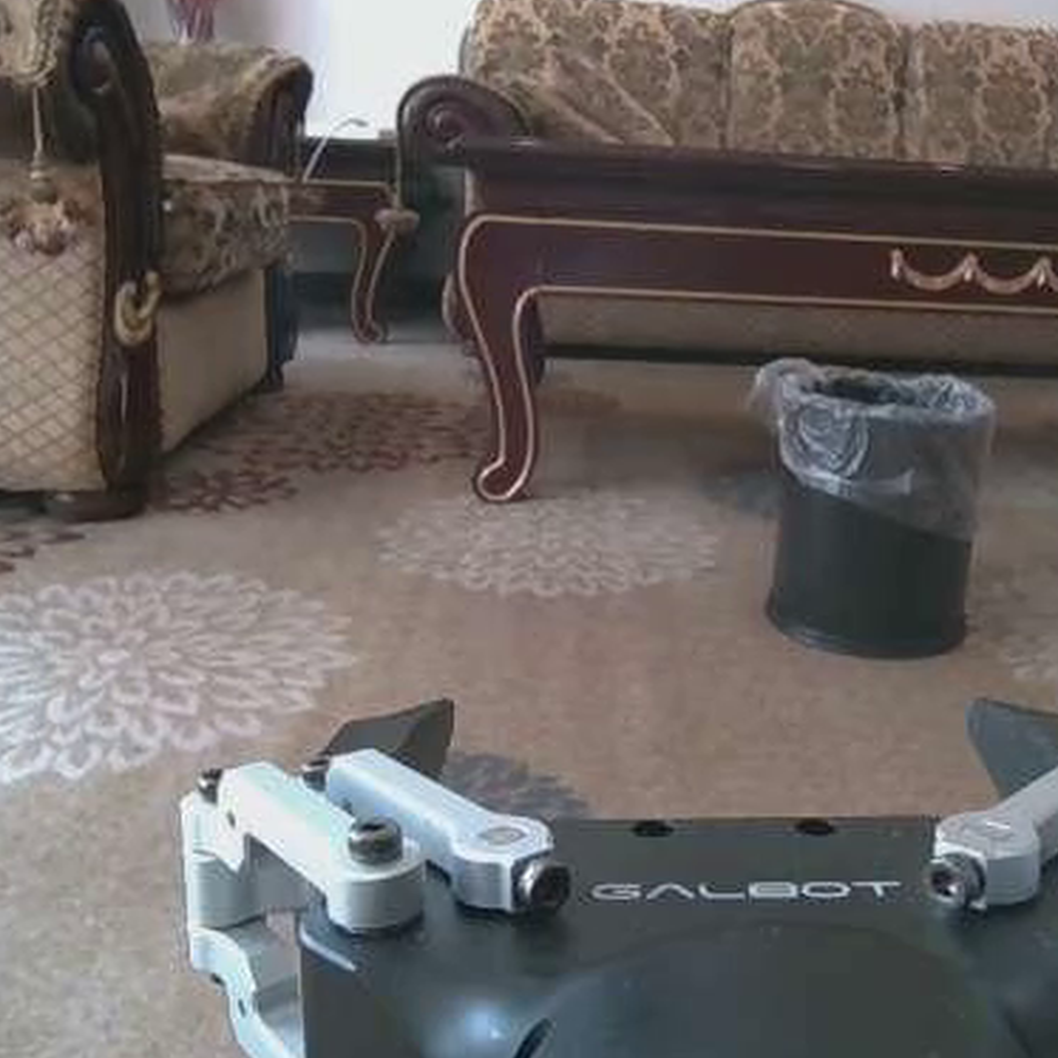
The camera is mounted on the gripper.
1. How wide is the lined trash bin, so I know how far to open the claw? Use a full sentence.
Edge to edge, the lined trash bin spans 202 mm.
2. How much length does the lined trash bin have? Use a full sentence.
The longest visible dimension of the lined trash bin is 319 mm.
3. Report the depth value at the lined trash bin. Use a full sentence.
The image puts the lined trash bin at a depth of 1114 mm.
